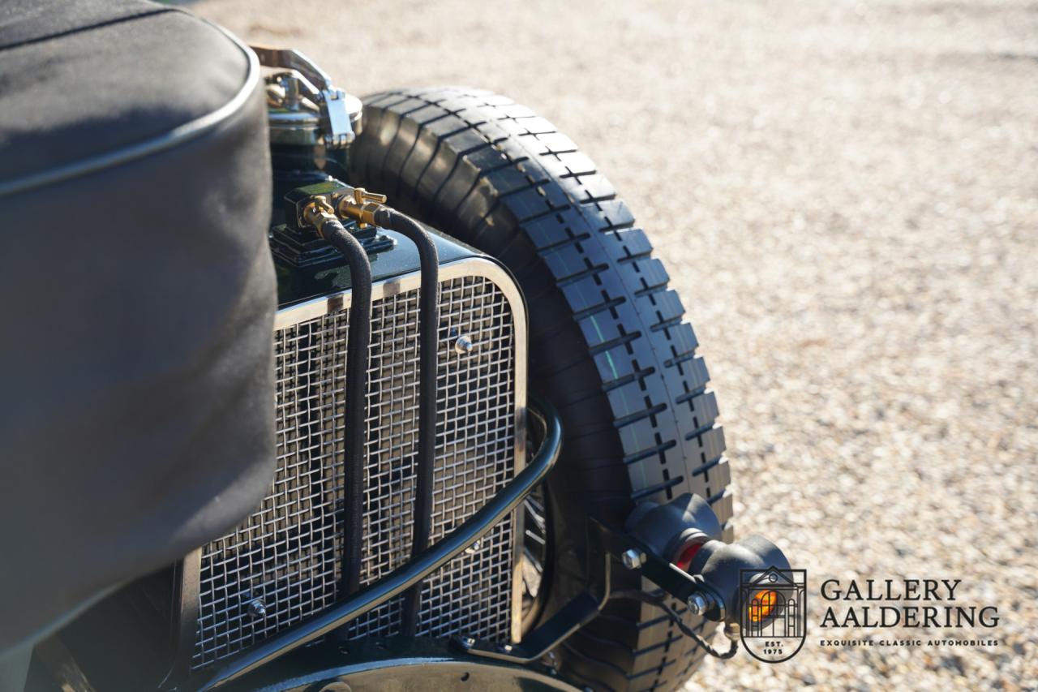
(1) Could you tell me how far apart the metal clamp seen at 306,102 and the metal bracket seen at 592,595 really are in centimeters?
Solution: 56 centimeters
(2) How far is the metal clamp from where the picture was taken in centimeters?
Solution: 151 centimeters
